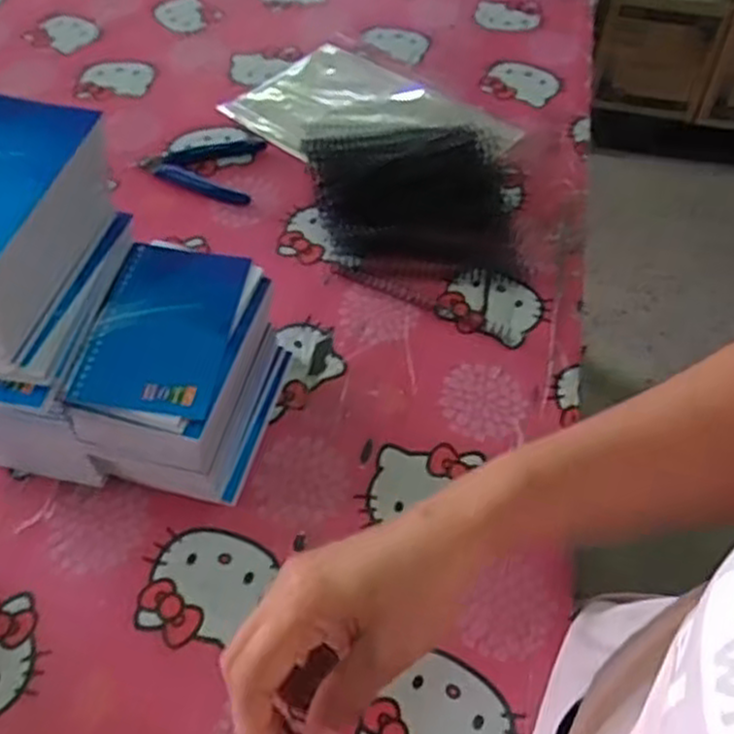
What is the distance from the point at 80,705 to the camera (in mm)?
428

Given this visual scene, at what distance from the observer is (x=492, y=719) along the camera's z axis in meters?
0.426

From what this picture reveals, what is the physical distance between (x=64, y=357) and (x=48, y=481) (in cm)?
11.8

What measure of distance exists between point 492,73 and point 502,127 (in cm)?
11.4

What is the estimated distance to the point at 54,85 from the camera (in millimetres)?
812

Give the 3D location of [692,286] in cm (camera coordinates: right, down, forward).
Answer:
(76.8, -18.9, 181.2)

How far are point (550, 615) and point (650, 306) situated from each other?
144.3 centimetres

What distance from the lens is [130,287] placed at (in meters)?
0.491

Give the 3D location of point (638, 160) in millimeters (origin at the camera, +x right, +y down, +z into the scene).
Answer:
(726, -552, 2057)

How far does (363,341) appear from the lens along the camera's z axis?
59.0 cm

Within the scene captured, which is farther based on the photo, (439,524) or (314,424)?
(314,424)

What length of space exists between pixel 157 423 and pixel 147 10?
0.675 meters

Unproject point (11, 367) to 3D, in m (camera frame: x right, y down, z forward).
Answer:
(-0.193, 0.000, 0.418)

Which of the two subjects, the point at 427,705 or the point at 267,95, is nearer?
the point at 427,705

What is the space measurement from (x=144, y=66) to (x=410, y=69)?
28.5cm

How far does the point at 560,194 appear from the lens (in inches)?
27.48

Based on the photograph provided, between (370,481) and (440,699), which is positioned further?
(370,481)

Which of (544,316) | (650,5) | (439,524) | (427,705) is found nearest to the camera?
(439,524)

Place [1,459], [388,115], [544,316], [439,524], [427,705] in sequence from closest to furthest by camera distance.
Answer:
[439,524] → [427,705] → [1,459] → [544,316] → [388,115]

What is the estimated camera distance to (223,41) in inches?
33.62

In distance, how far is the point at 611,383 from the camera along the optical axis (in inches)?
62.78

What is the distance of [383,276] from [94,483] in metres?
0.273

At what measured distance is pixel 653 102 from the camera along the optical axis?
6.477 ft
